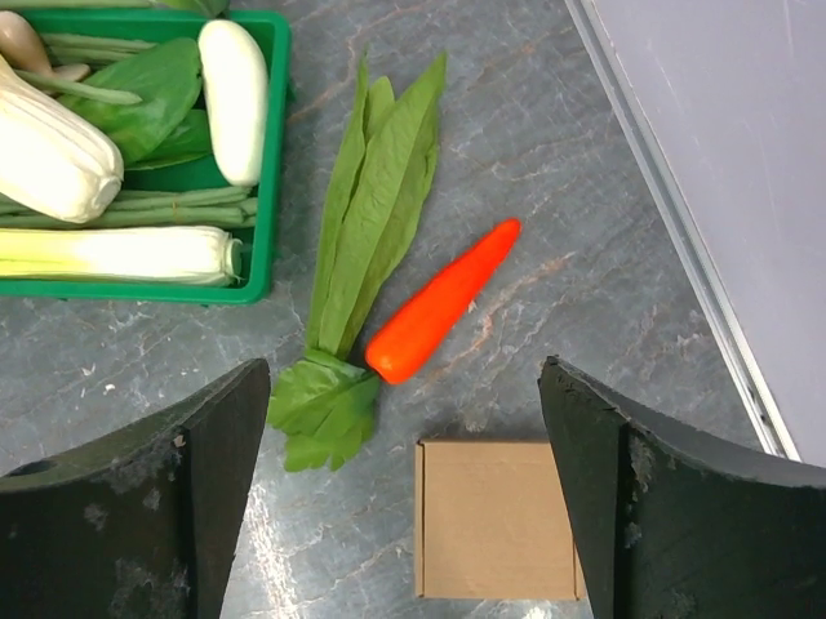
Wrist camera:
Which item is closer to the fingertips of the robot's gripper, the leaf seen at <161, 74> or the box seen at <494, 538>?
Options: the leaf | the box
the box

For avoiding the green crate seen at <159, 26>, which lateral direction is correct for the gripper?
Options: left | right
right

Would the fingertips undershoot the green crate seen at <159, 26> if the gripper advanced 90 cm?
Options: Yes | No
No

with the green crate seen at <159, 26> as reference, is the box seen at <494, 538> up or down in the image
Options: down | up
down

